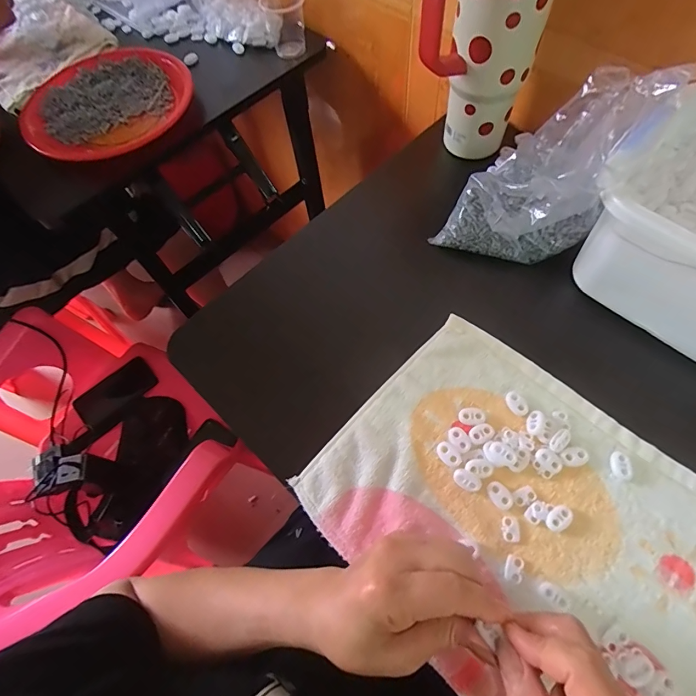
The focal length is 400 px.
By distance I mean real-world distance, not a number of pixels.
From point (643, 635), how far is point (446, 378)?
0.738ft

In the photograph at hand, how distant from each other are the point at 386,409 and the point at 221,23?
698mm

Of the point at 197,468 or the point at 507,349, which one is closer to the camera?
the point at 507,349

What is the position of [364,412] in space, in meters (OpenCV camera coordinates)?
(0.015, 0.058, 0.356)

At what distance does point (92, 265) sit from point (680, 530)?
1.019m

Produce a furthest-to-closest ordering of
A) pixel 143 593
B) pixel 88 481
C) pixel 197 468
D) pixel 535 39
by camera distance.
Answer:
pixel 88 481
pixel 197 468
pixel 535 39
pixel 143 593

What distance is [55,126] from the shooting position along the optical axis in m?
0.582

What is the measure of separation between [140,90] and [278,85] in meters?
0.208

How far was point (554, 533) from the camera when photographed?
30.1cm

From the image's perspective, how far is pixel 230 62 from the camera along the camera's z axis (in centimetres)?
67.6

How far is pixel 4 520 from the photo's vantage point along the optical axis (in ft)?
2.284

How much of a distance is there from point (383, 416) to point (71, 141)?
0.595 m

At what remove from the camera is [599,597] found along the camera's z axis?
0.281 metres

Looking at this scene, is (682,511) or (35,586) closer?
(682,511)

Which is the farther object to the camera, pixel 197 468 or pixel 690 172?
pixel 197 468

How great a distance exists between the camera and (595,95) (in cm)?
33.2

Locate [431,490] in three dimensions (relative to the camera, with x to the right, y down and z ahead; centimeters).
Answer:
(6.8, 11.6, 32.2)

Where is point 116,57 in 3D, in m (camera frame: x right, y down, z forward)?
(-0.363, -0.456, 0.644)

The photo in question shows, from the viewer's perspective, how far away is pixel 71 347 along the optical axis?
2.791ft

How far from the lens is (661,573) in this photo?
0.286m

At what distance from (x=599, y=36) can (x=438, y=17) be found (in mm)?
196

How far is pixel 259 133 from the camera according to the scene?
1015 millimetres

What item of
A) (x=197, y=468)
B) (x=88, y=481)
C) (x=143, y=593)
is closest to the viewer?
(x=143, y=593)
